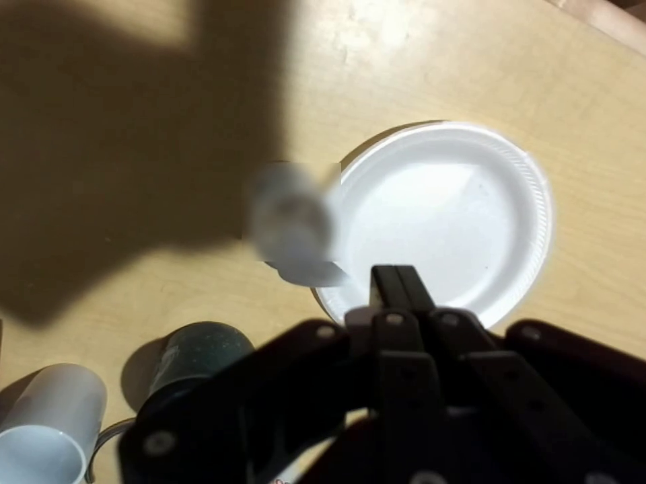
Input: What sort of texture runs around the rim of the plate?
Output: Fine ridges
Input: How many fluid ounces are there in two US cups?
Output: Two US cups hold 16 US fluid ounces.
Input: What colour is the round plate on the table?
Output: The plate is white.
Input: Could you work out the distance between the plate near [439, 222] and the point near [291, 218]? Reply in plain English.
Output: Roughly 18.1 cm in a straight line.
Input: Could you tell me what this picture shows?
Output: A black robotic gripper reaches over a light wooden table with a round plate, a blurry pale object, and a few cup-like items near the lower left.
Input: Camera-to-point near [291, 218] range? Reply in plain English.
Output: 31.8 cm or so.
